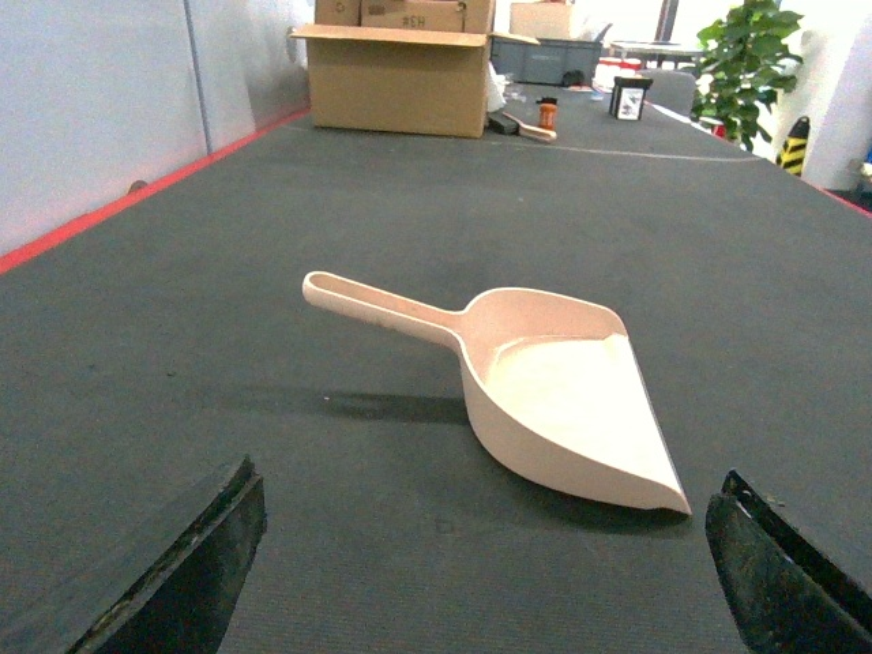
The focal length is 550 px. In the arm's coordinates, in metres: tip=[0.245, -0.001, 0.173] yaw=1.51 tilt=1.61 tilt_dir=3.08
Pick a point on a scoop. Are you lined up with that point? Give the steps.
Scoop: at (559, 395)
Going straight down, the gripper lands: below the image
Error right in the image ≈ 0.087 m
Error up in the image ≈ 0.308 m
Image right, in the arm's axes = (cos(yaw), sin(yaw)) = (cos(1.51), sin(1.51)) = (0.061, 0.998)
Image up, in the arm's axes = (-sin(yaw), cos(yaw)) = (-0.998, 0.061)
Move = error right × image right + error up × image up = 0.087 × (0.061, 0.998) + 0.308 × (-0.998, 0.061) = (-0.302, 0.106) m
Goal = tip + move = (0.245, -0.001) + (-0.302, 0.106) = (-0.057, 0.105) m
Distance to move = √((-0.302)² + 0.106²) = 0.320 m
Lined up (within 0.02 m)? 0.320 ≥ 0.02, so no
